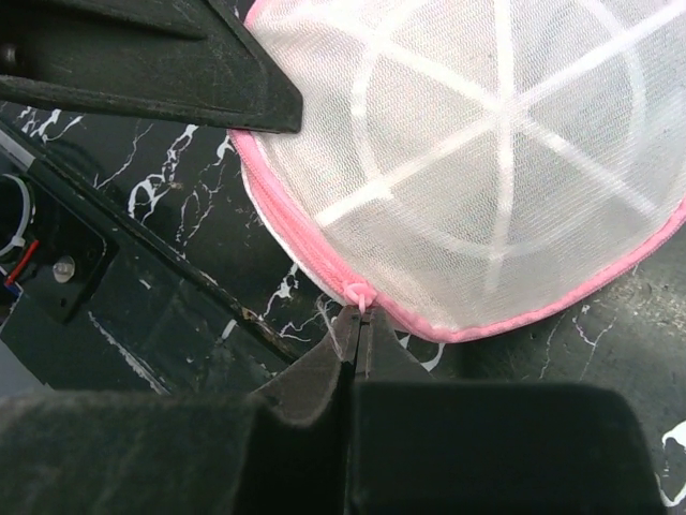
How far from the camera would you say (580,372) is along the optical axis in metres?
0.210

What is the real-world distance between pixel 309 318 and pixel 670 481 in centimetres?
19.4

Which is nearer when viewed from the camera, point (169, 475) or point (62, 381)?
point (169, 475)

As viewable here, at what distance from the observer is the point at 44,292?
14.13 inches

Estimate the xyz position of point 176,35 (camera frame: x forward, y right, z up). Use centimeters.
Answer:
(13.2, -4.5, 6.1)

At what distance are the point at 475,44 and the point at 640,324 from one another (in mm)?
154

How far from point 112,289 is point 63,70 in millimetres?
244

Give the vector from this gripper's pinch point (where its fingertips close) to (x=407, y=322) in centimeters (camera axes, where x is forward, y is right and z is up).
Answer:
(0.3, 1.5, -0.2)

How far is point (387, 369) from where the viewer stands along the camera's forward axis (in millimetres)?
89

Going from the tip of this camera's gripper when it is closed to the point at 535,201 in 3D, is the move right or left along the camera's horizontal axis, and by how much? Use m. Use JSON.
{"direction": "right", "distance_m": 0.053}

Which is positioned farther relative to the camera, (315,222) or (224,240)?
(224,240)

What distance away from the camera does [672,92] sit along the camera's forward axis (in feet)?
0.441

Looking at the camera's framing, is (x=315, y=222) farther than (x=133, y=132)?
No

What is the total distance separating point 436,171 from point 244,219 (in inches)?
7.34

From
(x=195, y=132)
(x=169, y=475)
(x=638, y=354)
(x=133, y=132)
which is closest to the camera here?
(x=169, y=475)

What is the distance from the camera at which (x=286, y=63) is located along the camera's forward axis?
0.473 feet

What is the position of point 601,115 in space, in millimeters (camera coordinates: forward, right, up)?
(134, 78, 43)

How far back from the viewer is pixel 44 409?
35 millimetres

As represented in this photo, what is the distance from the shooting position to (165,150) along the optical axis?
0.340 m

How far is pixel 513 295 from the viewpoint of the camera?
0.504 ft

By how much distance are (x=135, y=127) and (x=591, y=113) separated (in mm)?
321

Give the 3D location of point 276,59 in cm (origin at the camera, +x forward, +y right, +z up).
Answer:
(14.5, -2.0, 6.0)

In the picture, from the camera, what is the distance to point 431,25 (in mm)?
134

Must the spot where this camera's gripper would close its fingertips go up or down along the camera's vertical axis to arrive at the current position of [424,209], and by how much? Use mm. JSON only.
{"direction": "up", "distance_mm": 34}

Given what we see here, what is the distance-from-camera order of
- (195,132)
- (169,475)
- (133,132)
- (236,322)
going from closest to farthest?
(169,475), (236,322), (195,132), (133,132)

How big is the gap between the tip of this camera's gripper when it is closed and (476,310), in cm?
4.0

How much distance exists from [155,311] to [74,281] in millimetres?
74
